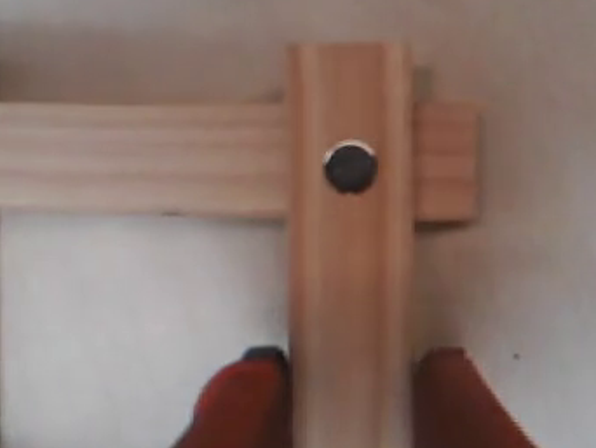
Distance of the crosswise stick at pixel (91, 157) from camera < 5 centimeters?
No
Distance of the surface at (44, 152) from camera < 30 centimeters?
Yes
Distance of the surface at (403, 408) from camera < 14 centimeters?
Yes
Distance of the surface at (150, 344) from camera < 30 centimeters?
Yes
Distance of the surface at (356, 147) from camera < 5.1 centimeters?
No
